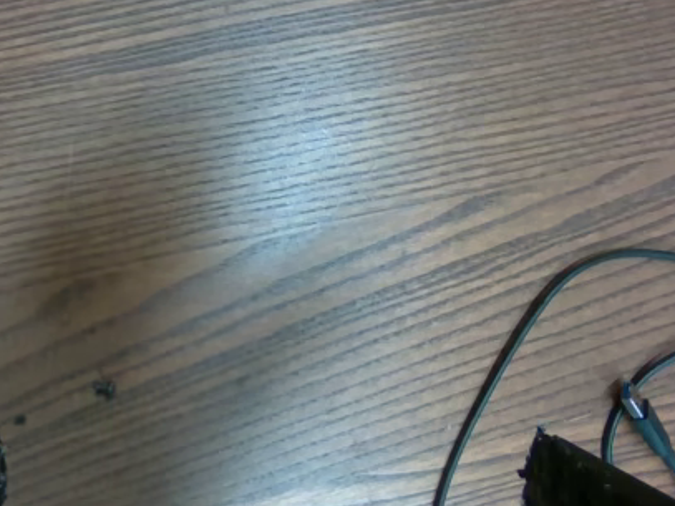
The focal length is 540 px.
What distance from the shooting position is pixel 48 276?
0.220 meters

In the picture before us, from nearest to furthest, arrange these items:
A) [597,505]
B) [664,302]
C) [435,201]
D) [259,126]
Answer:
[597,505], [259,126], [435,201], [664,302]

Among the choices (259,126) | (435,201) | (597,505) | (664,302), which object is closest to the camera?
(597,505)

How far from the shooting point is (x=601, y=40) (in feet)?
0.871

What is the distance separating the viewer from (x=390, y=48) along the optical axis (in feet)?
0.802

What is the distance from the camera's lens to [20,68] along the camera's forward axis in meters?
0.211

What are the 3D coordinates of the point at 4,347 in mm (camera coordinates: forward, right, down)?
(218, -145, 41)

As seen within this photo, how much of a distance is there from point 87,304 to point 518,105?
214 millimetres

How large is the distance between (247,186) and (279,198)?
15 mm

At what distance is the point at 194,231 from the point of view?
23.2 cm

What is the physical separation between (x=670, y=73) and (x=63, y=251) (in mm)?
291

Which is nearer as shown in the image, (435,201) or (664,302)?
(435,201)

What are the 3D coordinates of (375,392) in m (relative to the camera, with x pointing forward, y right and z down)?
(0.257, 0.017, 0.066)

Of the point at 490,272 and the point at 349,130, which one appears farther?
the point at 490,272

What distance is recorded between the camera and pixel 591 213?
27.3 cm

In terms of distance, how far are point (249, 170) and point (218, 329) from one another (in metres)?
0.072

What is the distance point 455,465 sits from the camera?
0.269 meters

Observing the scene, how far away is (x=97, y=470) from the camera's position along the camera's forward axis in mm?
231

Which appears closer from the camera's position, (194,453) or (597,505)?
(597,505)

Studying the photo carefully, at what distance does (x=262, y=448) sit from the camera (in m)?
0.248

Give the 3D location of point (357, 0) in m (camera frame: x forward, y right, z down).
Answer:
(0.239, 0.008, -0.110)

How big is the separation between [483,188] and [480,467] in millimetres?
136

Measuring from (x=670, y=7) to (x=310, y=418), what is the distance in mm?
255
